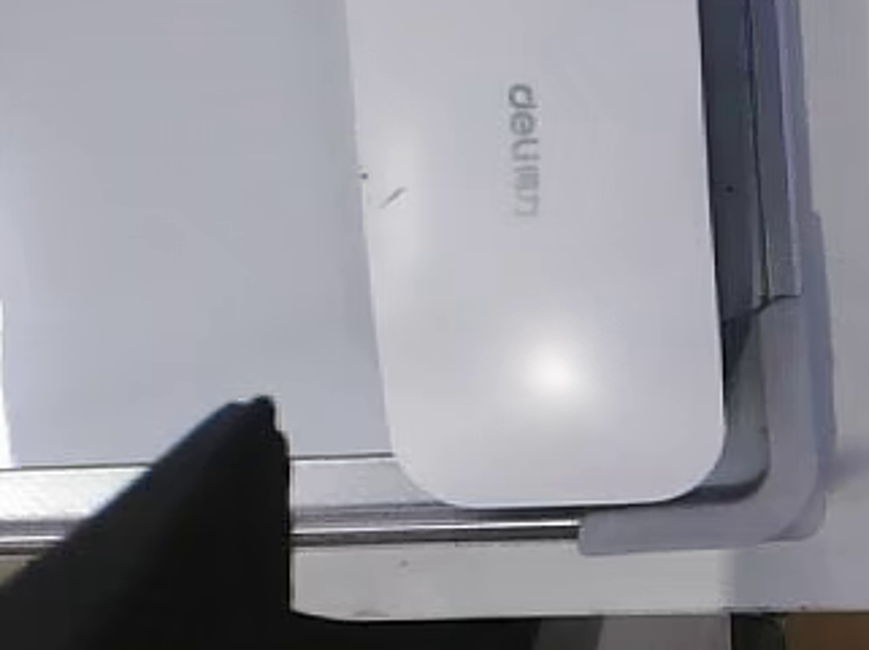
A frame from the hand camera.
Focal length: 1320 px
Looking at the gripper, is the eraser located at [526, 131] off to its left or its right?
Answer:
left
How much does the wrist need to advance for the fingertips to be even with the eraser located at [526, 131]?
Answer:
approx. 10.9 cm
